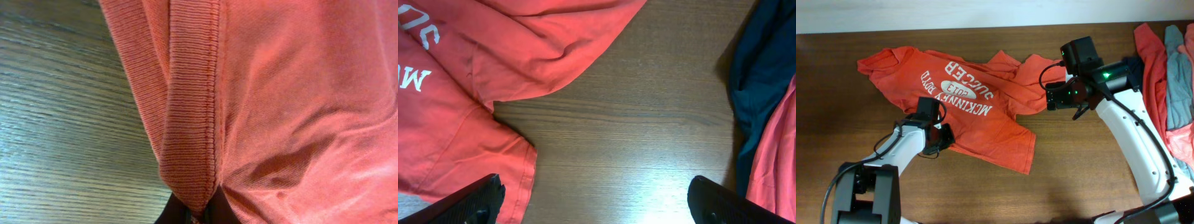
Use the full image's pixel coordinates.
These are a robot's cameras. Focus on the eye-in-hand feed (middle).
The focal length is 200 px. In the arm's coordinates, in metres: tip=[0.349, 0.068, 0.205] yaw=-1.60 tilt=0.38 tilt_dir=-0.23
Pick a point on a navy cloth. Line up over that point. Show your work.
Navy cloth: at (758, 81)
Spot straight below the gripper: (584, 125)
Error right in the image ≈ 0.247 m
Error up in the image ≈ 0.068 m
Image right, in the arm's axes = (cos(yaw), sin(yaw)) = (cos(-1.60), sin(-1.60)) = (-0.029, -1.000)
Image up, in the arm's axes = (-sin(yaw), cos(yaw)) = (1.000, -0.029)
Move = error right · image right + error up · image up = 0.247 · (-0.029, -1.000) + 0.068 · (1.000, -0.029) = (0.061, -0.249) m
Target = tip + move = (0.349, 0.068) + (0.061, -0.249) = (0.410, -0.181) m
Distance to move = √(0.061² + (-0.249)²) = 0.256 m
Lined up before the move (within 0.02 m)? 0.256 ≥ 0.02, so no
